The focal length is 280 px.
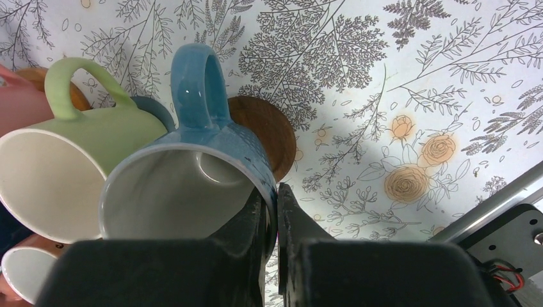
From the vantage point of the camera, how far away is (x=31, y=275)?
0.775ft

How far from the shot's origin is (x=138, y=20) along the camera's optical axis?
0.739 ft

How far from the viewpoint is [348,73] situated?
224 mm

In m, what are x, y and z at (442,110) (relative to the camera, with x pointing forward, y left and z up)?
(0.227, -0.139, 0.038)

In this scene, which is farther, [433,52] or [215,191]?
[433,52]

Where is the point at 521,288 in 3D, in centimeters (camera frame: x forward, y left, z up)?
(27.6, -24.9, -13.2)

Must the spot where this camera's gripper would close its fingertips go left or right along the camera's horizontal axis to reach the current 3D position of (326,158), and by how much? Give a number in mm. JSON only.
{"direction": "right", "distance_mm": 49}

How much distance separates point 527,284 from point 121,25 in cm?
45.1

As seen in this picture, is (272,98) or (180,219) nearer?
(180,219)

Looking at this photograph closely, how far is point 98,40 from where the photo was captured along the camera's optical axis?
0.235 meters

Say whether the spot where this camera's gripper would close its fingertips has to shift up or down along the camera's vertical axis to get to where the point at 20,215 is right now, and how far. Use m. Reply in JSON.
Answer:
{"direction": "down", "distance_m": 0.021}

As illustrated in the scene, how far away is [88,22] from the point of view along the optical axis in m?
0.230

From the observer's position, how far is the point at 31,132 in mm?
155

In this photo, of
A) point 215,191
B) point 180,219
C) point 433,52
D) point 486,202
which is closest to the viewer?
point 180,219

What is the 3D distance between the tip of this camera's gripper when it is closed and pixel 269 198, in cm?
3.4

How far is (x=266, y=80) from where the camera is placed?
0.233 meters

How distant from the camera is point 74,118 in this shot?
0.169 meters

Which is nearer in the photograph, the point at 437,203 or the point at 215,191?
the point at 215,191

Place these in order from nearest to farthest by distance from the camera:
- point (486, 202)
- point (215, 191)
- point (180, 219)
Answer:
point (180, 219), point (215, 191), point (486, 202)

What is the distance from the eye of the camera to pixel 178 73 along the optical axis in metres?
0.118

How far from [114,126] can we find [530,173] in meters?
0.339

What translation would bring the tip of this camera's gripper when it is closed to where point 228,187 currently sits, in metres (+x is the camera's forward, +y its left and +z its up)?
(0.038, 0.030, -0.003)

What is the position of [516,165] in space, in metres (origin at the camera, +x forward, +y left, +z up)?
(0.237, -0.210, -0.007)

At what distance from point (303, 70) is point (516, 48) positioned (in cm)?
15.8

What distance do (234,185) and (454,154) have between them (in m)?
0.193

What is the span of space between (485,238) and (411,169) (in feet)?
0.327

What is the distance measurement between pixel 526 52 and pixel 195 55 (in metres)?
0.240
